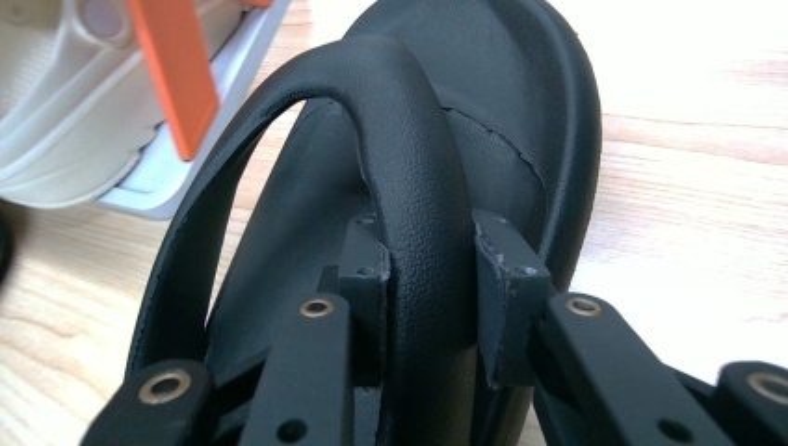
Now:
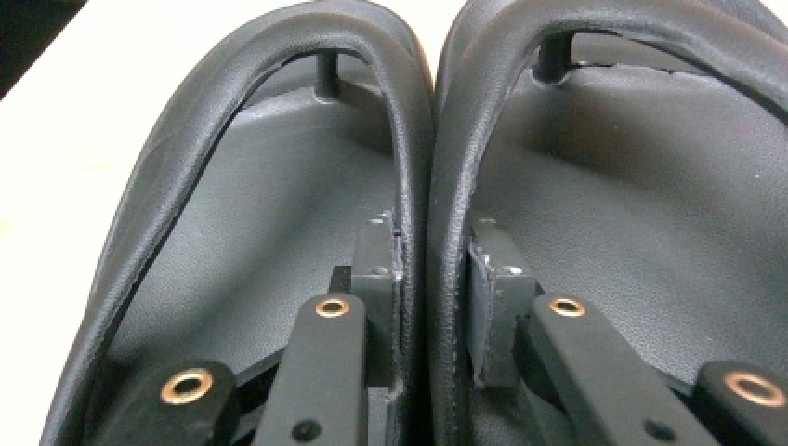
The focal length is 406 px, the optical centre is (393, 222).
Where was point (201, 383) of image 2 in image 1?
on the gripper
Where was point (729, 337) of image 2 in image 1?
out of view
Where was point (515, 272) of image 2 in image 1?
moved
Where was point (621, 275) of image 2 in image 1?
out of view
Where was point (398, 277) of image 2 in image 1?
moved
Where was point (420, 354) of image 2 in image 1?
moved
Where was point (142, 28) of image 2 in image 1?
out of view
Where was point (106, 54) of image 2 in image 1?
out of view
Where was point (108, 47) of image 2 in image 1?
out of view
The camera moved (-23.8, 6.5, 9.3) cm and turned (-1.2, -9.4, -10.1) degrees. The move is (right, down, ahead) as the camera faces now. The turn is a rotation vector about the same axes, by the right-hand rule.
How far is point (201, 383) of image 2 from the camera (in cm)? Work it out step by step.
Same point in image 1: it moves with the camera, so can't triangulate
Depth ≈ 6.1 cm
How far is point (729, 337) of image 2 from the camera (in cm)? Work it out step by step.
Same point in image 1: out of view, so can't triangulate
Depth ≈ 9.9 cm
